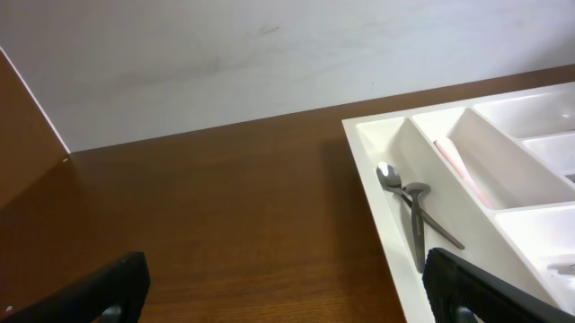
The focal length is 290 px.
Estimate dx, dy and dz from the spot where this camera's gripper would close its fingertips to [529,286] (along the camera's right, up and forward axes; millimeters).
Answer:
(164, -51, 100)

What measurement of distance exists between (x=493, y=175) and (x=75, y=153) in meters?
0.80

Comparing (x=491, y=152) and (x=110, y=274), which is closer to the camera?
(x=110, y=274)

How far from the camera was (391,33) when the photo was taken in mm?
543

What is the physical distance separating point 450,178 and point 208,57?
1.537 ft

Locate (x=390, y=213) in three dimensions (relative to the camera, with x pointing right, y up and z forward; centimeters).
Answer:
(9.4, -4.7, 26.8)

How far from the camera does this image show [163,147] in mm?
592

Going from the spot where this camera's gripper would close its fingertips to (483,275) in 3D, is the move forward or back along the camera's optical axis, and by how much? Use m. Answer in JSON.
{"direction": "back", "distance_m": 0.024}

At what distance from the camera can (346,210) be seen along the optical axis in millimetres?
347

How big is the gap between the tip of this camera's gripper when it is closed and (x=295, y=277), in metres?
0.20

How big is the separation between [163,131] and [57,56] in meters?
0.23

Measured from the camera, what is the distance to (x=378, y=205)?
27.8 cm

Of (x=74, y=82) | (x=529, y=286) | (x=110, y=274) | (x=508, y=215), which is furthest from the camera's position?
(x=74, y=82)

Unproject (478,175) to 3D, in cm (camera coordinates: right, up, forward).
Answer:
(23.5, -1.6, 35.8)

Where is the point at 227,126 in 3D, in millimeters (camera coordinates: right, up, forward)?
(-128, 75, 617)

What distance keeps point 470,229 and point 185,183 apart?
38.6 centimetres

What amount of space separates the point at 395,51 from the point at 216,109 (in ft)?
1.23

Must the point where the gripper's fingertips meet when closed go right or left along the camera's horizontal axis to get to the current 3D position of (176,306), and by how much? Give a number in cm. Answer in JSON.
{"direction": "left", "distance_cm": 10.8}

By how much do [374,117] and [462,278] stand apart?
377 millimetres

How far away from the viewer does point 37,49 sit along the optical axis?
21.58 inches

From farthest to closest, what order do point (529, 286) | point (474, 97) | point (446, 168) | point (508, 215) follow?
point (474, 97) > point (446, 168) > point (508, 215) > point (529, 286)

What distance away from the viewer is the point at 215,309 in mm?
271

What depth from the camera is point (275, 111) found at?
616mm

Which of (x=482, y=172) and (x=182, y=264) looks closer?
(x=182, y=264)

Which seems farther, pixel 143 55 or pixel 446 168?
pixel 143 55

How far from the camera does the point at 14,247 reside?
0.41m

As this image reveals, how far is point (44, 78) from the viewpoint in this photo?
574 millimetres
